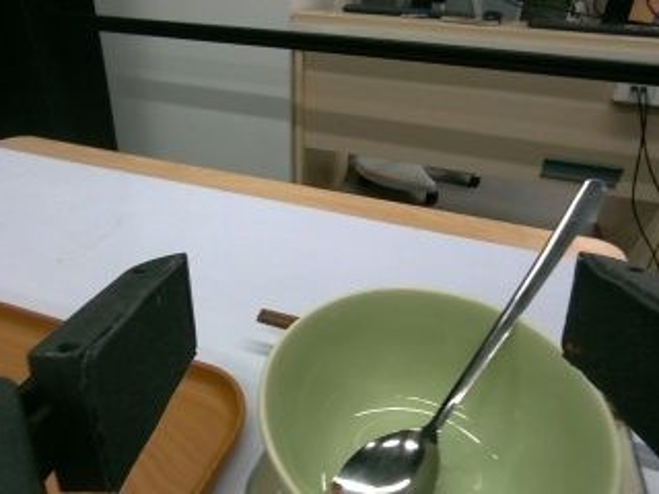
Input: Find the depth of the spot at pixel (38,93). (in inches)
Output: It's about 49.2 in away.
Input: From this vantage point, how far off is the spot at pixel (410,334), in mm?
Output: Close to 208 mm.
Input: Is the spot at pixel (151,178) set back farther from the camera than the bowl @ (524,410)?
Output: Yes
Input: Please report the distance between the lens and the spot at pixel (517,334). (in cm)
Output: Around 18.8 cm.
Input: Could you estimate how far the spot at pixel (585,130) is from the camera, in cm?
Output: I'd say 120.3 cm.
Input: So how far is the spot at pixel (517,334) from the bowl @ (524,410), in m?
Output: Looks like 0.032 m.
